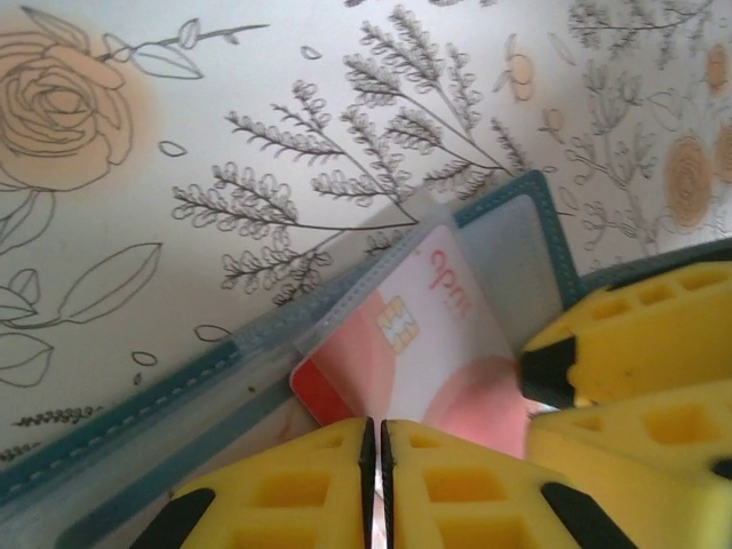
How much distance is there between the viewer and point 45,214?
0.076 metres

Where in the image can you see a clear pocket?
(423,332)

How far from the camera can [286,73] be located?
0.096 metres

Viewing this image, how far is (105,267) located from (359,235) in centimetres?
5.4

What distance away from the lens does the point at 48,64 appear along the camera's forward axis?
75mm

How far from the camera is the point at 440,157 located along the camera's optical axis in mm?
119

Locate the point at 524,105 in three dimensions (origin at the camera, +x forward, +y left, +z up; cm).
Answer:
(13.4, -4.7, 5.1)

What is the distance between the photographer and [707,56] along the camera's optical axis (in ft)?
0.626

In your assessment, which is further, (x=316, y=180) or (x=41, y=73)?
(x=316, y=180)

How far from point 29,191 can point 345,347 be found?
0.063m

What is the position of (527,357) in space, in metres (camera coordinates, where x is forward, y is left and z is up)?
(0.124, -0.044, -0.023)

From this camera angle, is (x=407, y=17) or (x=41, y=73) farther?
(x=407, y=17)

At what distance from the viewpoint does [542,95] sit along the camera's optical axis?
138 millimetres

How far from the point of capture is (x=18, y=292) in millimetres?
74

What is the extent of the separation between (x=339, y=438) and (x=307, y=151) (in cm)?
6.1

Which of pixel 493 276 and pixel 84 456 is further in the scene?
pixel 493 276

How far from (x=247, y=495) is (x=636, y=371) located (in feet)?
0.343

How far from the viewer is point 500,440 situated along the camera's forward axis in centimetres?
12.3
